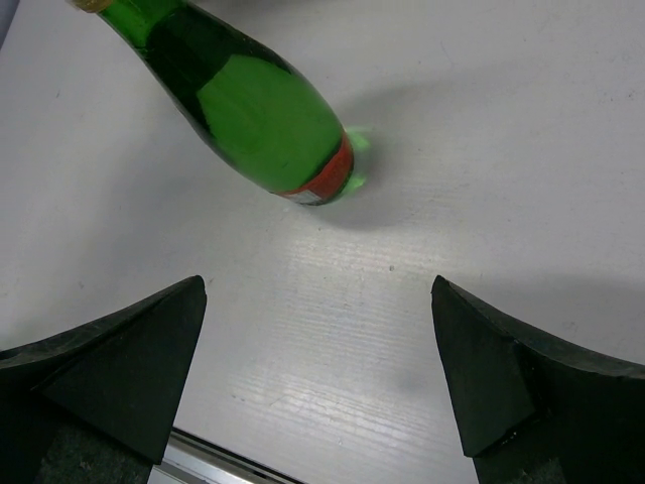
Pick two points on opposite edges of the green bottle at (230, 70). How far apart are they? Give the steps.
True size ≈ 4.8 cm
Endpoints: (185, 116), (258, 43)
Apparent size = sqrt((258 - 185)^2 + (116 - 43)^2) = 103 px
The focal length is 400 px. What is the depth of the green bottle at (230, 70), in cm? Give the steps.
Distance = focal length * true size / apparent size = 400 * 4.8 / 103 = 18.6 cm
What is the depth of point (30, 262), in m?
0.430
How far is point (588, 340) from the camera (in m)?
0.193
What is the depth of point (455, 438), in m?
0.207
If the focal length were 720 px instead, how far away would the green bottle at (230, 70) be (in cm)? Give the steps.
Distance = focal length * true size / apparent size = 720 * 4.8 / 103 = 33.6 cm
